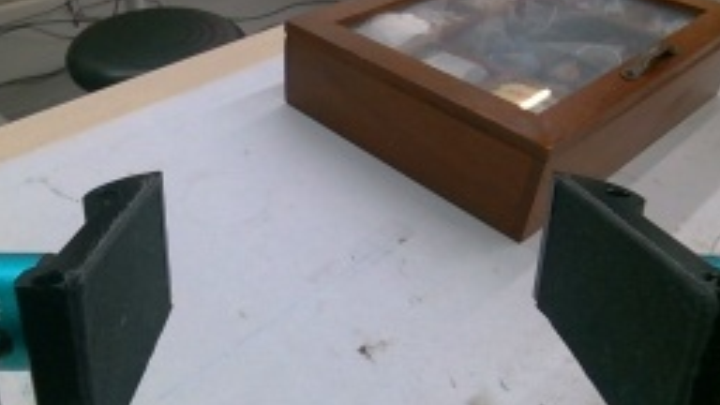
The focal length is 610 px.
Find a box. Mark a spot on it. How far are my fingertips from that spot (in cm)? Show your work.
Where the fingertips would meet: at (353, 247), depth: about 11.4 cm
Box: at (510, 68), depth: about 36.5 cm
Forward = object depth - fingertip depth = 36.5 - 11.4 = 25.1 cm
Right of the fingertips: about 11.6 cm
Down from the fingertips: about -9.1 cm
Straight-line distance = sqrt(forward^2 + right^2 + down^2) = sqrt(25.1^2 + 11.6^2 + (-9.1)^2) = 29.1 cm
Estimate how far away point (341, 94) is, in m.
0.38
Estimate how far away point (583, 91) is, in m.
0.33
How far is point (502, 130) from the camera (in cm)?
29.9
